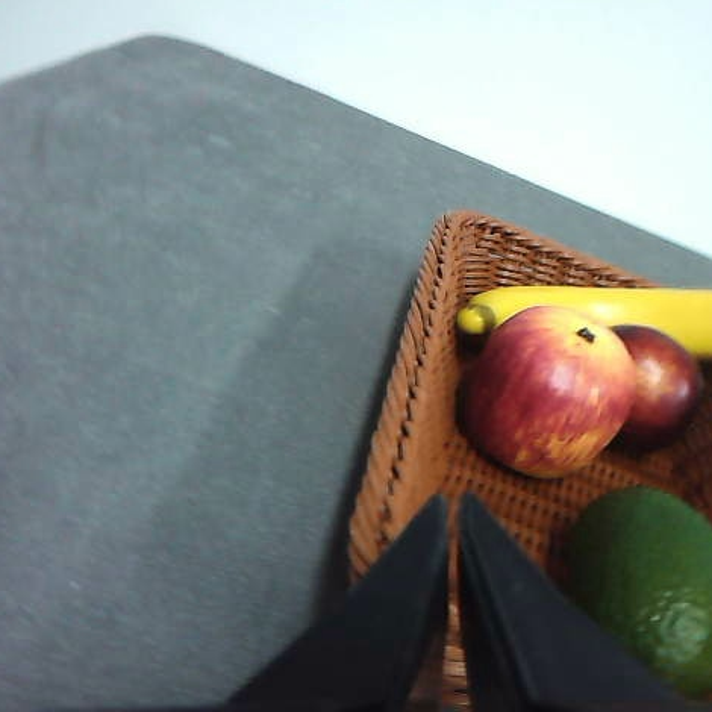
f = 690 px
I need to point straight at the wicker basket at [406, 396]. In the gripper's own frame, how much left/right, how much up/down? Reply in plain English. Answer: It's 1.7 centimeters to the left and 2.8 centimeters down.
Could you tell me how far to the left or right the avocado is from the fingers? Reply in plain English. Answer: Approximately 6.4 centimeters to the right.
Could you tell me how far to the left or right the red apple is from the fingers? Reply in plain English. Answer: Approximately 3.6 centimeters to the right.
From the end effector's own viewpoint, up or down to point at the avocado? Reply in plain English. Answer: Down.
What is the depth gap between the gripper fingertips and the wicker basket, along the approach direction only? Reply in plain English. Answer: Around 11.4 centimeters forward.
